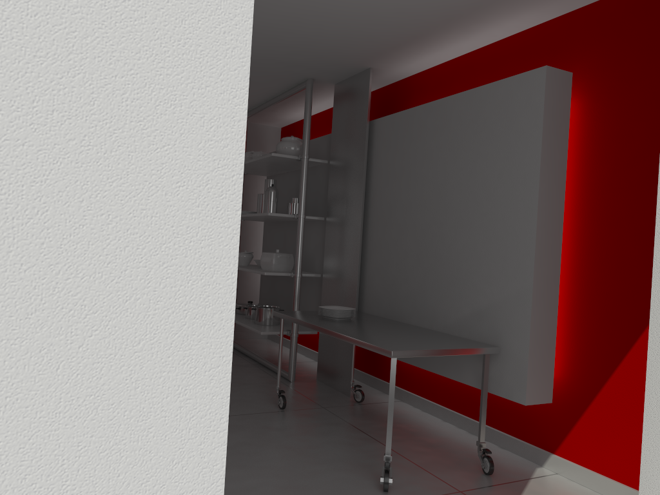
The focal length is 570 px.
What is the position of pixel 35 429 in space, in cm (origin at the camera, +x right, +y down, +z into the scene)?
(-36, 22, 69)

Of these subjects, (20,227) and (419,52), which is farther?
(419,52)

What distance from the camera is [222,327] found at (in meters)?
0.80

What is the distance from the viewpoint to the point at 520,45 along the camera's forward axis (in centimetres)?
359

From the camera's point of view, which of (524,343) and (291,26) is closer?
(524,343)

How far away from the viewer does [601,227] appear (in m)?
3.02

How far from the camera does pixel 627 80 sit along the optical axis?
9.61 ft

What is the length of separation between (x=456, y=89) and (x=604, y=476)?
2.65 meters

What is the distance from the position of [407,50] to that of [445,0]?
839 millimetres

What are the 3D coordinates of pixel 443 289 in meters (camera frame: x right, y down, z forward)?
(0.73, 0.27, 3.66)

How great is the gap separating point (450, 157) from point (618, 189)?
1055mm

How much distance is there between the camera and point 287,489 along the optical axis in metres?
2.74

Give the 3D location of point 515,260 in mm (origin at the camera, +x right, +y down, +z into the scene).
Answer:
(1017, 73, 3137)

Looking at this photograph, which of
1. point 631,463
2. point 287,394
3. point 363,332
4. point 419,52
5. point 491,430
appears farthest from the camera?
point 287,394

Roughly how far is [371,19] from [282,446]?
104 inches

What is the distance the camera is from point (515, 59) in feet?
11.9

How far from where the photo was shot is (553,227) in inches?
121

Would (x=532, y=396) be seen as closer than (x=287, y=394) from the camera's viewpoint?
Yes

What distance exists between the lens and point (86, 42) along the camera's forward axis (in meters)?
0.71

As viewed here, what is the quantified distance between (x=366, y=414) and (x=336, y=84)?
2.77 meters

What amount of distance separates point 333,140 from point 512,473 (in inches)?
119

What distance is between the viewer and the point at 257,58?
4437 millimetres

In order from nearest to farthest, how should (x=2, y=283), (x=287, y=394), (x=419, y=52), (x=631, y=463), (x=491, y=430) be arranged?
1. (x=2, y=283)
2. (x=631, y=463)
3. (x=491, y=430)
4. (x=419, y=52)
5. (x=287, y=394)
